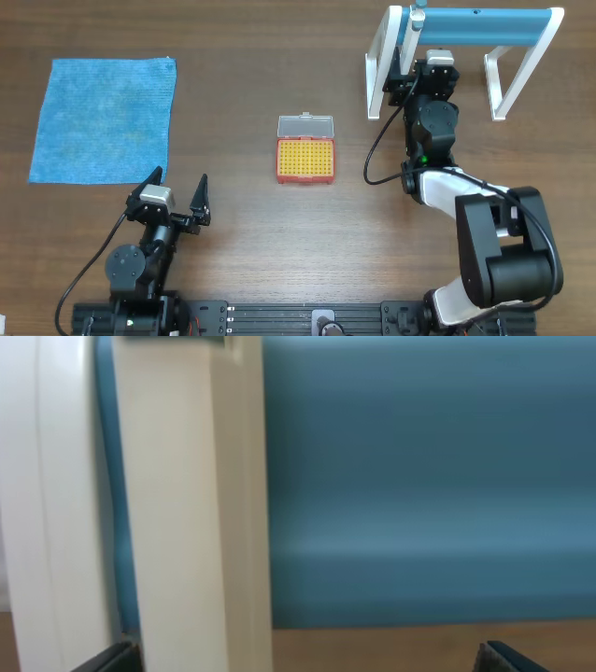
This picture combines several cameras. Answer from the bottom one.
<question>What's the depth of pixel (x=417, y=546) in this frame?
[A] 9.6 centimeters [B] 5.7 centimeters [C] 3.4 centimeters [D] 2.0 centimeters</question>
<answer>A</answer>
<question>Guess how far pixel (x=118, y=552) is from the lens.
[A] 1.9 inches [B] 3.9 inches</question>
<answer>B</answer>
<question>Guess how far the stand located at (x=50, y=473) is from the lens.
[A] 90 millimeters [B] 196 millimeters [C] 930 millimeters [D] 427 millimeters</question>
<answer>A</answer>
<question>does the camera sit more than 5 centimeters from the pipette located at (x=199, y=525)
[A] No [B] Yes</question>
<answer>B</answer>
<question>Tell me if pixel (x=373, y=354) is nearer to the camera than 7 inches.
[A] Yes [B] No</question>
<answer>A</answer>
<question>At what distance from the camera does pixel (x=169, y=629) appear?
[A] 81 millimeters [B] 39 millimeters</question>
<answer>A</answer>
